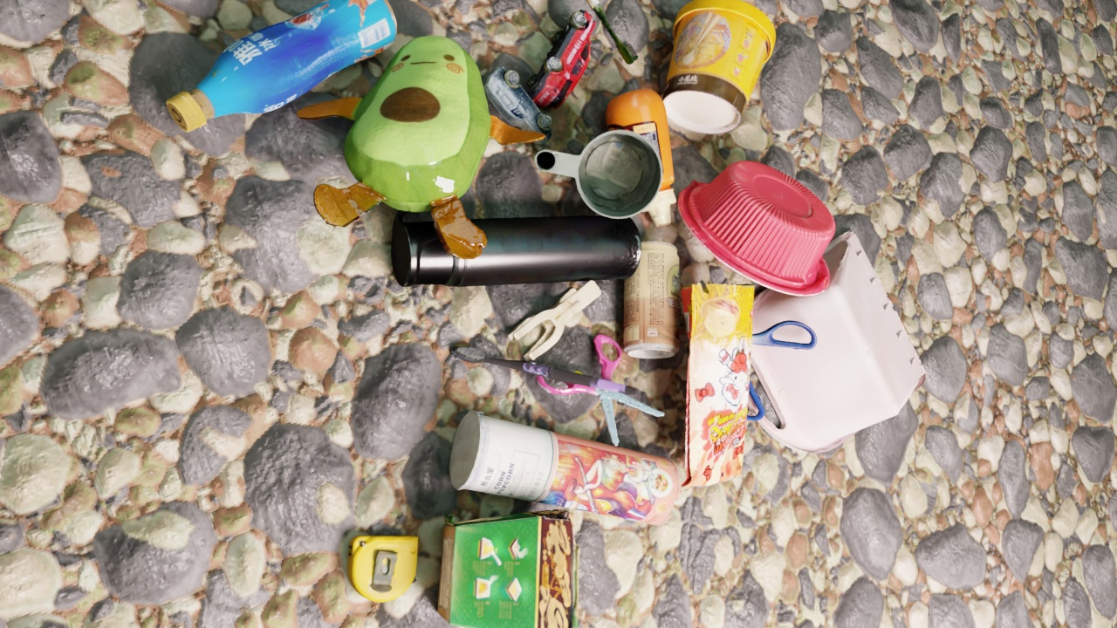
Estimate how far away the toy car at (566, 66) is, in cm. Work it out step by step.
Opposite edges: (593, 15), (539, 108)
Actual size across the line of sight ~ 11.7 cm
Size in pixels = sqrt((593 - 539)**2 + (108 - 15)**2) = 108 px
Focal length ~ 800 px
Depth = focal length * actual size / size in pixels = 800 * 11.7 / 108 = 86.7 cm
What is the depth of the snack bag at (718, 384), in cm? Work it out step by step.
Opposite edges: (718, 283), (718, 482)
Actual size across the line of sight ~ 20.6 cm
Size in pixels = 482 - 283 = 199 px
Depth = focal length * actual size / size in pixels = 800 * 20.6 / 199 = 82.8 cm
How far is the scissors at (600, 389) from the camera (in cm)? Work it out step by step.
Opposite edges: (600, 333), (655, 417)
Actual size across the line of sight ~ 10.0 cm
Size in pixels = sqrt((655 - 600)**2 + (417 - 333)**2) = 100 px
Depth = focal length * actual size / size in pixels = 800 * 10.0 / 100 = 80.0 cm
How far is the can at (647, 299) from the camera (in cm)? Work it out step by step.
Opposite edges: (652, 241), (649, 359)
Actual size across the line of sight ~ 12.6 cm
Size in pixels = sqrt((652 - 649)**2 + (359 - 241)**2) = 118 px
Depth = focal length * actual size / size in pixels = 800 * 12.6 / 118 = 85.4 cm
